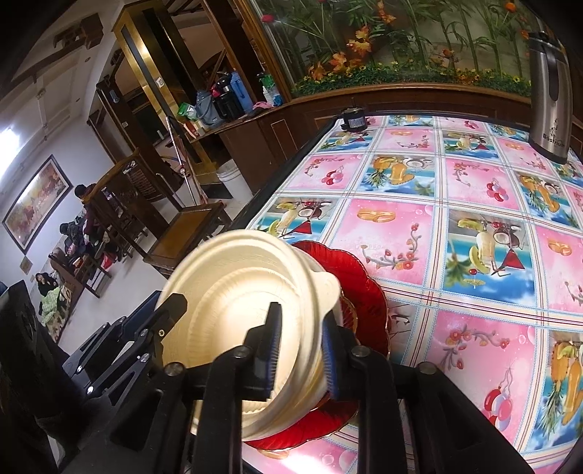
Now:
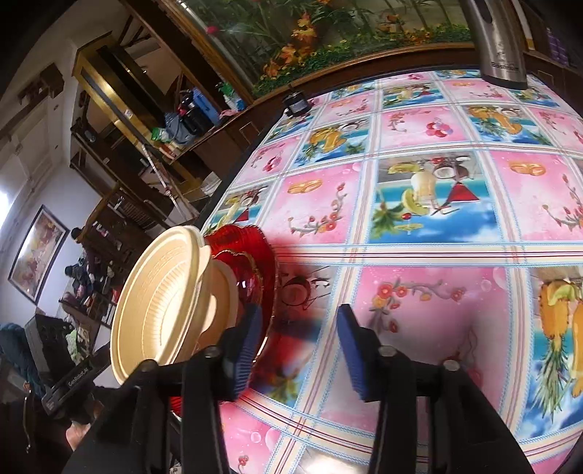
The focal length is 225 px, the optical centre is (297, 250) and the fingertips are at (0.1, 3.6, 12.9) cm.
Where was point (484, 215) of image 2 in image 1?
[527, 283]
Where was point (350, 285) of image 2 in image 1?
[427, 325]
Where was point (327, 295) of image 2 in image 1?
[407, 331]
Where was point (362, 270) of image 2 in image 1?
[437, 313]
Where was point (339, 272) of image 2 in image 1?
[418, 311]
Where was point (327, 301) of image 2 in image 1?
[408, 337]
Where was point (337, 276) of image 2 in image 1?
[416, 315]
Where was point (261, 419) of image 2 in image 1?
[335, 442]
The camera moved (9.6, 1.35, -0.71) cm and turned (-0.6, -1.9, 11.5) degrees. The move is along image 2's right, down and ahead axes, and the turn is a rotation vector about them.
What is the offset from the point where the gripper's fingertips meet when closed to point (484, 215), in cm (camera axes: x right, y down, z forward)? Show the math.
Match in image 1: (527, 283)
Lens distortion: too large to triangulate
Depth ≈ 14.3 cm
Right of the camera ≈ 16.3 cm
Down from the camera ≈ -3.1 cm
From the fingertips = (right, down, depth) − fingertips = (16.3, -3.1, 14.3) − (0.1, 3.6, 12.9) = (16.2, -6.7, 1.4) cm
Between the fingers? no
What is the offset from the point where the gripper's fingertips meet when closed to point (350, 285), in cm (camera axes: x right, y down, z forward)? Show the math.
Match in image 1: (427, 325)
Lens distortion: too large to triangulate
Depth ≈ 18.0 cm
Right of the camera ≈ 4.4 cm
Down from the camera ≈ 2.8 cm
From the fingertips = (right, down, depth) − fingertips = (4.4, 2.8, 18.0) − (0.1, 3.6, 12.9) = (4.3, -0.8, 5.1) cm
Between the fingers? no
